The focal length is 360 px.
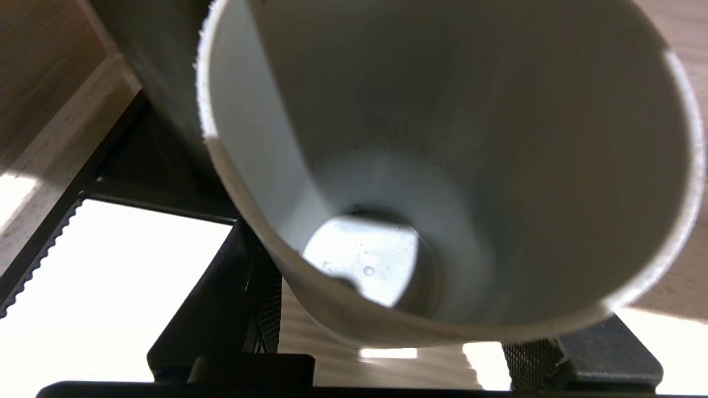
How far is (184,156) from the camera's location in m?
0.168

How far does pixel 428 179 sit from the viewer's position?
0.413 ft

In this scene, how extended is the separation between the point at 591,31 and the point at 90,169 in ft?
0.655

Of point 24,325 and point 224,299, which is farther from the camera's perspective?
point 24,325

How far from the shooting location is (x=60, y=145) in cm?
20.8

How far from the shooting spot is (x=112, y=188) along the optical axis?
0.166 metres

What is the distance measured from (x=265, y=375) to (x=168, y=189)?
13.5 centimetres

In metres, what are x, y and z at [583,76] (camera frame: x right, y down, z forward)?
(0.045, -0.025, 0.070)

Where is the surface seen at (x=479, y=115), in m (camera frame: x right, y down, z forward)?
(0.034, -0.024, 0.096)

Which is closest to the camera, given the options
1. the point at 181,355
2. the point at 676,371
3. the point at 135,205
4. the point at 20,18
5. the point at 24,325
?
the point at 181,355

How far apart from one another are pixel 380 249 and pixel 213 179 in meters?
0.087

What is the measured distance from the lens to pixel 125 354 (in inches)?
5.11

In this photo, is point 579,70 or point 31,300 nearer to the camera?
point 579,70

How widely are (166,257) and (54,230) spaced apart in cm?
5.0

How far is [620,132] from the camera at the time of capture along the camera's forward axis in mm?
64

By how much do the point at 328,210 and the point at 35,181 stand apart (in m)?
0.171

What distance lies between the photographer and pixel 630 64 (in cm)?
6.1

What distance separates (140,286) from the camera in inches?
5.64

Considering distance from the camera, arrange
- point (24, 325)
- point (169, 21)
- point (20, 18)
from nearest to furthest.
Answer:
1. point (169, 21)
2. point (24, 325)
3. point (20, 18)

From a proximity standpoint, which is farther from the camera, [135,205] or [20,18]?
[20,18]

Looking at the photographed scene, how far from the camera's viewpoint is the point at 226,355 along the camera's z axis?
62mm

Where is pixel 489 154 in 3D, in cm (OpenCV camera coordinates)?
(3.7, -1.4, 9.9)

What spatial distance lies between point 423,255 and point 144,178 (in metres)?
0.135
